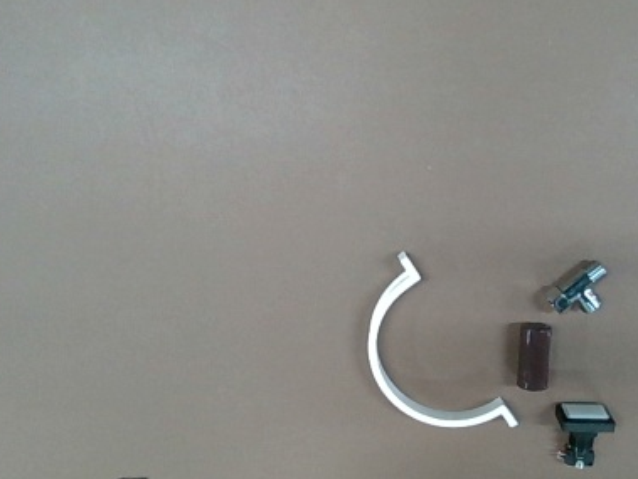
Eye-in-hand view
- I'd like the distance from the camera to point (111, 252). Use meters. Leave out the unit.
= 0.646
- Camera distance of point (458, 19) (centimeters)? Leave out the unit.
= 58.4
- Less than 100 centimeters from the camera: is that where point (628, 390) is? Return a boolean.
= true
